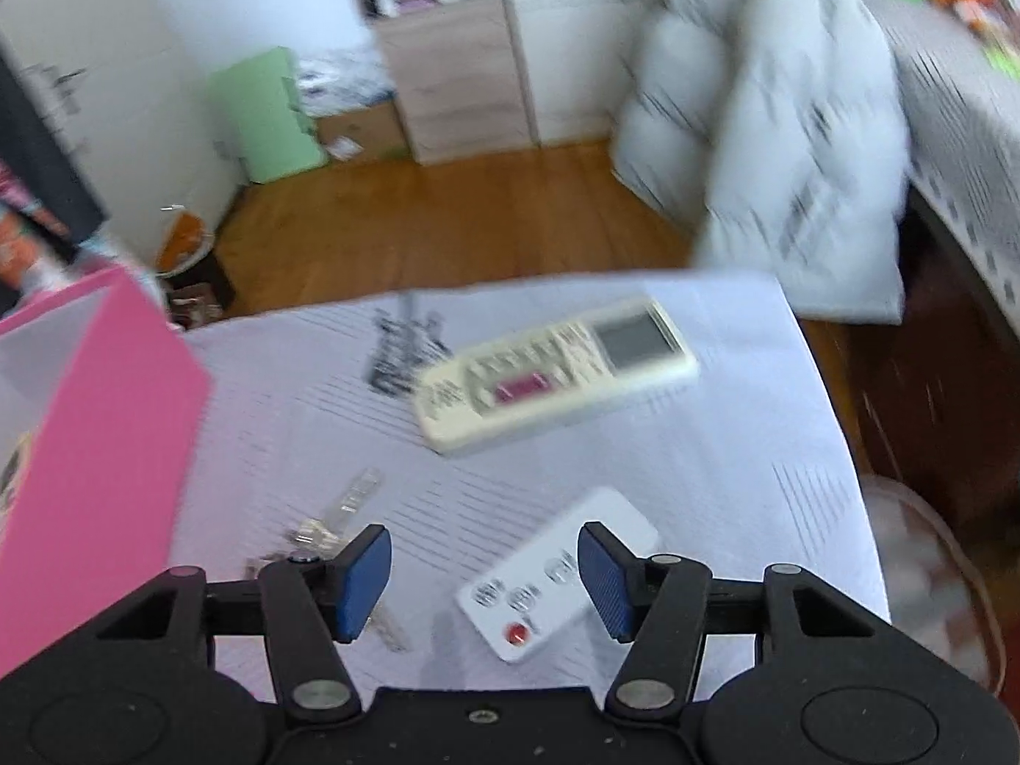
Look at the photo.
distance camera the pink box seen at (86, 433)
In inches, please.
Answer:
8 inches
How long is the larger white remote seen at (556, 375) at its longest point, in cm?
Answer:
14 centimeters
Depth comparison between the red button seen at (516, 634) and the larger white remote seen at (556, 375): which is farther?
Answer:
The larger white remote
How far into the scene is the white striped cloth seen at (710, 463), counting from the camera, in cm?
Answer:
24 centimeters
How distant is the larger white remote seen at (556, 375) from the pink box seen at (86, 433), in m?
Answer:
0.24 meters
